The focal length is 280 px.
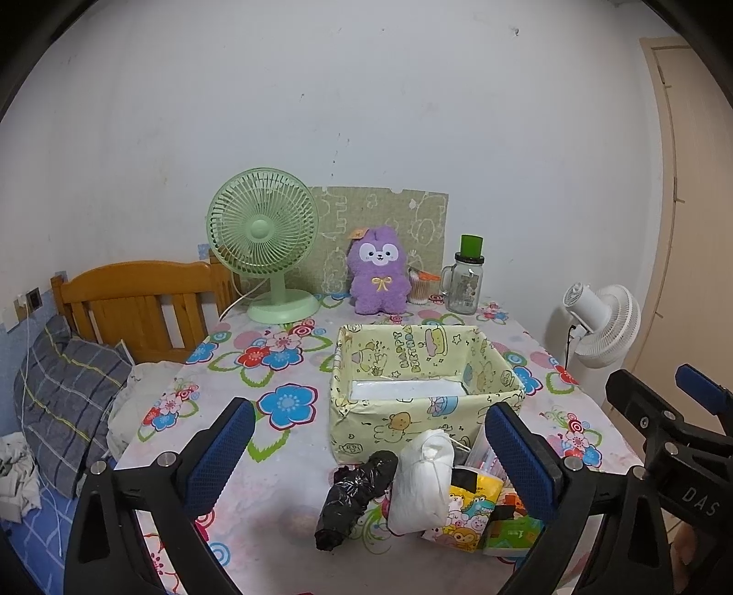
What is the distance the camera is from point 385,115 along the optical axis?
577 mm

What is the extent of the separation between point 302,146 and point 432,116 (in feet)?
1.134

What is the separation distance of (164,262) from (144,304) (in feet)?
0.569

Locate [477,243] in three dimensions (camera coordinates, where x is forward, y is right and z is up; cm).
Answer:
(60.2, 25.0, 17.7)

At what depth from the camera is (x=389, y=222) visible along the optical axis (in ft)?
2.308

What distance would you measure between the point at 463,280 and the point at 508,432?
59.3 cm

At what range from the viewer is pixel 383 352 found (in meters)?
0.387

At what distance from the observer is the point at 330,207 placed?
0.677 meters

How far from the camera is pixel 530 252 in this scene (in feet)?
2.487

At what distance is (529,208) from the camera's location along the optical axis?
2.295ft

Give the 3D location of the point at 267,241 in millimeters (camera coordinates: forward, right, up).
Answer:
(478, -186, 143)

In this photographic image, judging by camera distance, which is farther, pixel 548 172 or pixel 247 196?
pixel 548 172

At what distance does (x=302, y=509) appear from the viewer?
22.9 cm

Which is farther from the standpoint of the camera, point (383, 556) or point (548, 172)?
point (548, 172)

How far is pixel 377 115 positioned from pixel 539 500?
77.0cm

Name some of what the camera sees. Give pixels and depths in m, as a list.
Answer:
- green lid (471, 246): 0.605 m
- yellow cartoon-print fabric box (426, 403): 0.241 m
- black rolled bag (355, 492): 0.217 m
- wooden headboard (138, 301): 0.687 m
- purple plush (378, 278): 0.630 m
- green desk fan (266, 242): 0.479 m

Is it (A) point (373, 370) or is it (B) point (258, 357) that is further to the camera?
(B) point (258, 357)

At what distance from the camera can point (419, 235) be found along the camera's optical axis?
72.4 centimetres
